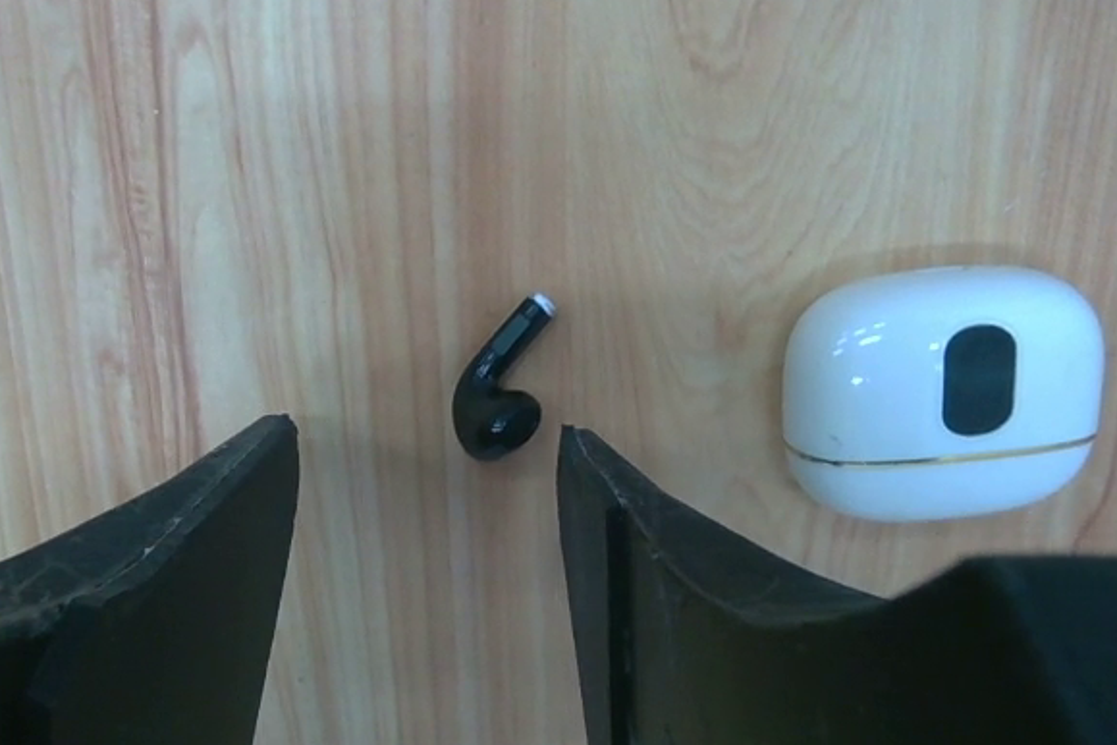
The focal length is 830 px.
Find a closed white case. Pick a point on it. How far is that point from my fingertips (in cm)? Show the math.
Where the fingertips would meet: at (423, 445), depth ≈ 14.9 cm
Closed white case: at (944, 392), depth ≈ 13.6 cm
Ahead = object depth - fingertip depth = 13.6 - 14.9 = -1.3 cm
Right of the fingertips ≈ 8.7 cm
Down from the fingertips ≈ -1.0 cm
Distance = sqrt(ahead^2 + right^2 + down^2) = sqrt((-1.3)^2 + 8.7^2 + (-1.0)^2) = 8.9 cm
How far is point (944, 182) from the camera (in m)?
0.15
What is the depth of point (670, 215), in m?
0.15
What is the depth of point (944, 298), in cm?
13.7
